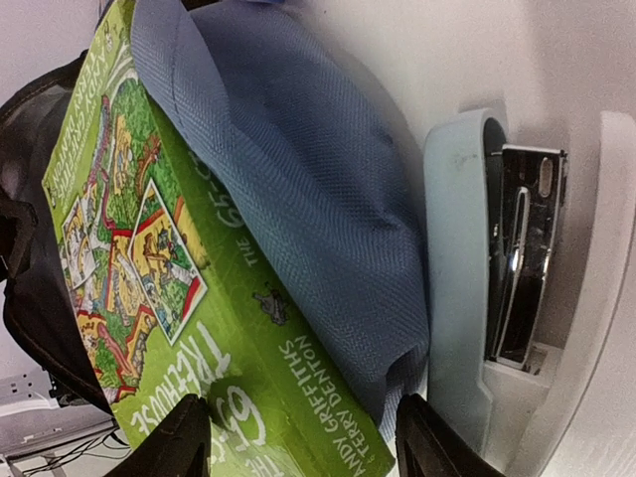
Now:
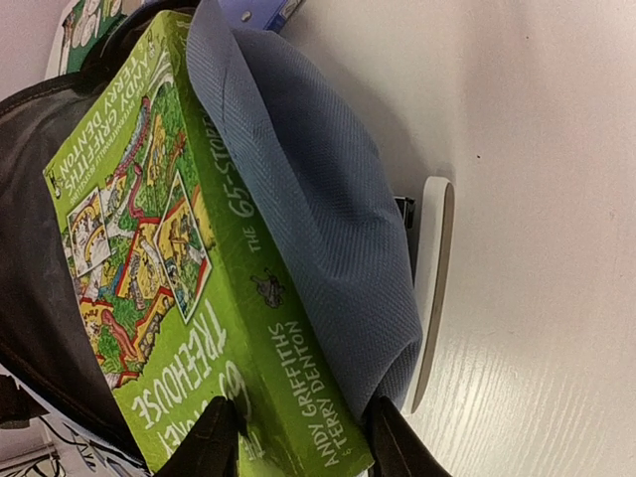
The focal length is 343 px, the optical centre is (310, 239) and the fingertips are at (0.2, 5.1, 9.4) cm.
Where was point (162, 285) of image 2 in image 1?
[142, 303]
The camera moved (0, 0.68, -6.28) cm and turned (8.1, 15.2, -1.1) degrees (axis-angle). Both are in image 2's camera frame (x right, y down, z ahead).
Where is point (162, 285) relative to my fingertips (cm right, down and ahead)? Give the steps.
Match in image 1: (142, 303)
Lens distortion: noticeable, but triangulation still works here
Corrected for the turn = (142, 303) rotated by (-8.1, -15.2, 1.1) degrees = (-5, 369)
Shift in x = -5 - 162 = -167 px
Pixels from centre = -5 - 310 = -315 px
Depth = (focal length × move right - pixels from centre × move ahead) / shift = (343 × 0 - (-315) × (-6.28)) / (-167) = (0 - 1978.2) / (-167) = -1978.2 / (-167) = 11.8 cm
Right of the camera ≈ -5.5 cm
Down from the camera ≈ 1.7 cm
Offset = (right, down, depth) - fingertips = (-5.5, 1.7, 11.8) - (0.2, 5.1, 9.4) = (-5.7, -3.4, 2.4) cm
Would the fingertips close on that exact spot? no
